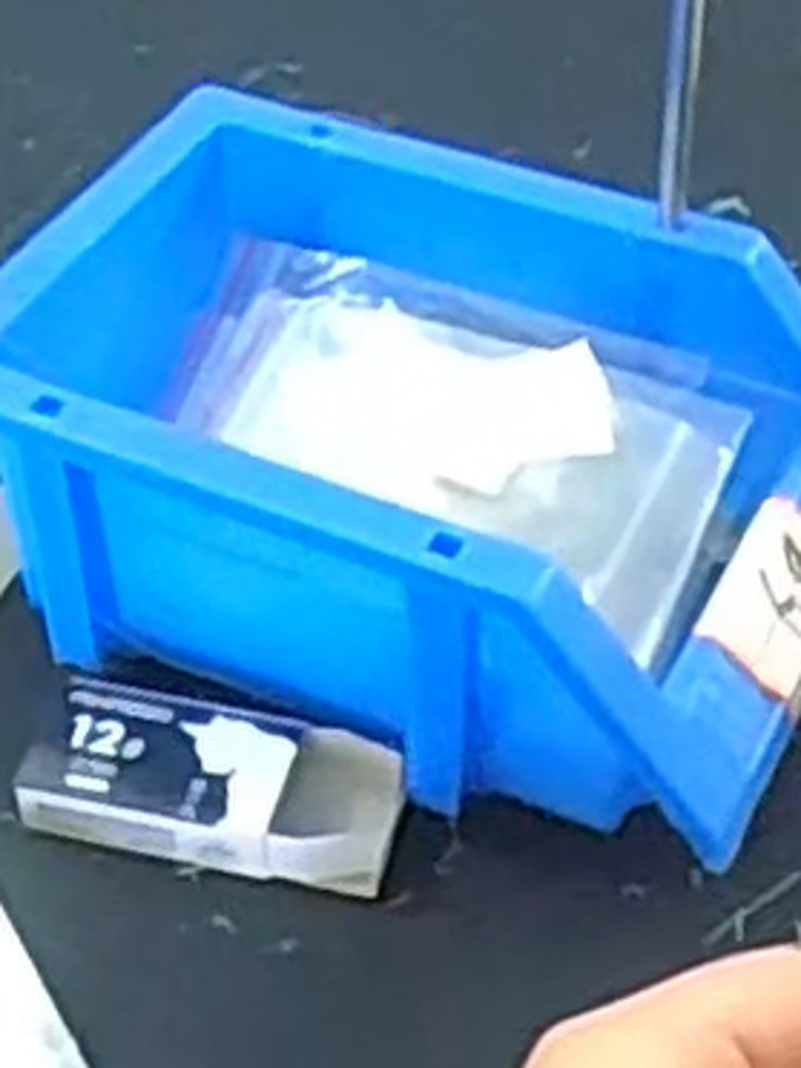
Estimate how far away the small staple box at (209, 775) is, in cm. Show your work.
Endpoints: (25, 753), (397, 827)
Actual span ~ 7.8 cm
Apparent span = sqrt((397 - 25)**2 + (827 - 753)**2) = 379 px
Focal length ~ 1880 px
Distance from the camera = focal length * actual span / apparent span = 1880 * 7.8 / 379 = 38.7 cm
